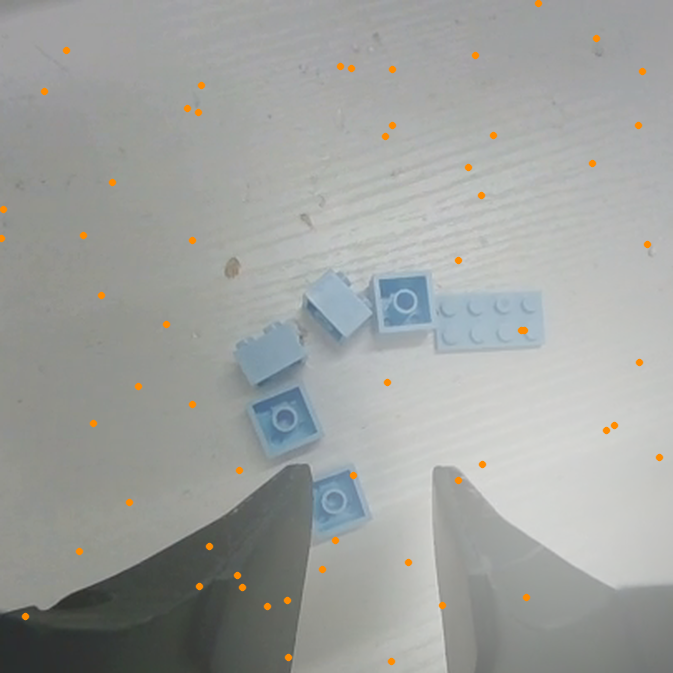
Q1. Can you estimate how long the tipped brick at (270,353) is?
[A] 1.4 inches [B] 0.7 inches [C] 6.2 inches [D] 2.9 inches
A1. B

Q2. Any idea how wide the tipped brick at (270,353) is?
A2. 0.5 inches

